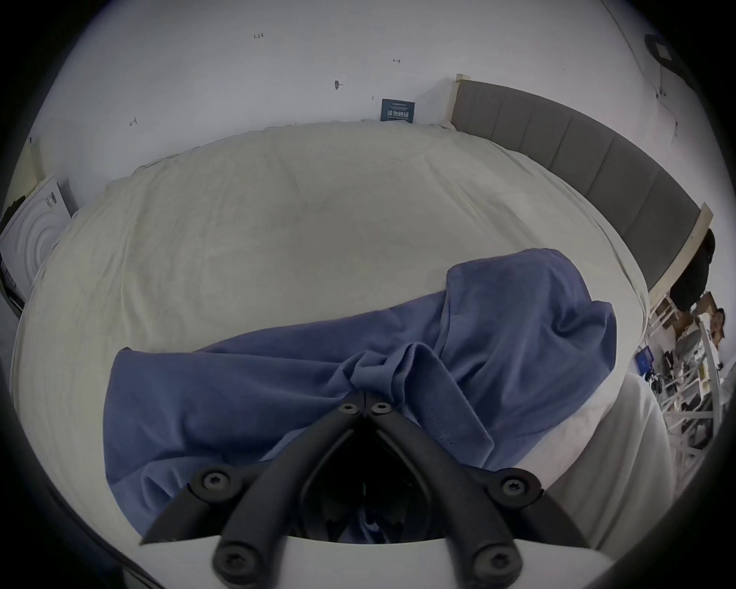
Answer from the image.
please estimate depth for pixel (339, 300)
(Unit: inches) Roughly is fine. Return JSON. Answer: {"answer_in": 7}
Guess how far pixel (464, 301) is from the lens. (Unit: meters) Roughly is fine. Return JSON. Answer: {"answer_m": 0.15}
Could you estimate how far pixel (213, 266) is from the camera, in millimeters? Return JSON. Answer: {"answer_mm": 174}
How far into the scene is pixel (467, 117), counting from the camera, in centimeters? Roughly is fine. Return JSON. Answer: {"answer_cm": 72}
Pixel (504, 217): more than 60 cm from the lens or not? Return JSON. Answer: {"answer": false}
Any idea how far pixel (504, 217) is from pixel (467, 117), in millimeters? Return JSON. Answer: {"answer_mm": 866}
